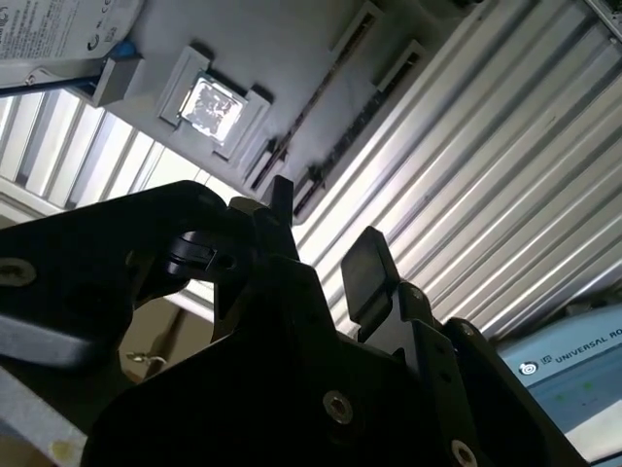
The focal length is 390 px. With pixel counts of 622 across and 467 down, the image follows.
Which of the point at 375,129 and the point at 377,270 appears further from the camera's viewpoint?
the point at 375,129

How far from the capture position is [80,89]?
22.9 centimetres

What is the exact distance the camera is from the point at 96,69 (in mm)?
234

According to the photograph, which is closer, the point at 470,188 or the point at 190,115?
the point at 190,115

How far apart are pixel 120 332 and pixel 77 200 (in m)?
0.299

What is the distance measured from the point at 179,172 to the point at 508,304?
0.319m

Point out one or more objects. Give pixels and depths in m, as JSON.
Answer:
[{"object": "processor chip", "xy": [209, 102], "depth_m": 0.257}, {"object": "ram", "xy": [317, 92], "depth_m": 0.262}, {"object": "holder", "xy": [291, 40], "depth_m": 0.248}]

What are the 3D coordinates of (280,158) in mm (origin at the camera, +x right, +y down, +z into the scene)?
(-22, -54, 277)

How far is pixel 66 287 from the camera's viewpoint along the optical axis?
2.61 inches

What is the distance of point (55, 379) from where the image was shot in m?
0.061

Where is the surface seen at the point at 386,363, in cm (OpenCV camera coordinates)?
(1.7, 2.9, 8.6)

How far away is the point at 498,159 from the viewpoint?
29.3 centimetres

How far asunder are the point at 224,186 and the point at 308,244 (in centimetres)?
8.6

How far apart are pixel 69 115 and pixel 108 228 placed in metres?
0.256

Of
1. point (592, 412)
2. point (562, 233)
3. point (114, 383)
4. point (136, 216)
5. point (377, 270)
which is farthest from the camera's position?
point (592, 412)

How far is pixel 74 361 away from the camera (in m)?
0.062

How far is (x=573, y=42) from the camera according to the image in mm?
255

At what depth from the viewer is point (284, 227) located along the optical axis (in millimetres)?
117
